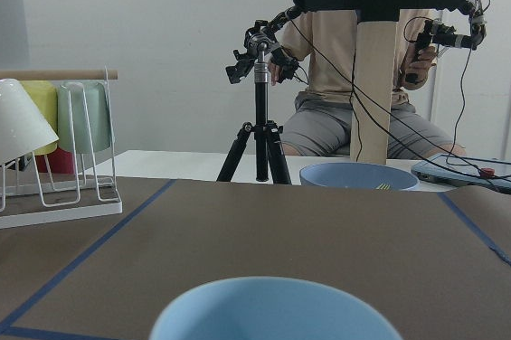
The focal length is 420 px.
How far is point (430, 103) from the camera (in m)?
2.398
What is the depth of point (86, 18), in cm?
253.3
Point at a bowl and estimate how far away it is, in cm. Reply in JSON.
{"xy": [349, 174], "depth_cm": 80.6}
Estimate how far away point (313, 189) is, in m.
0.625
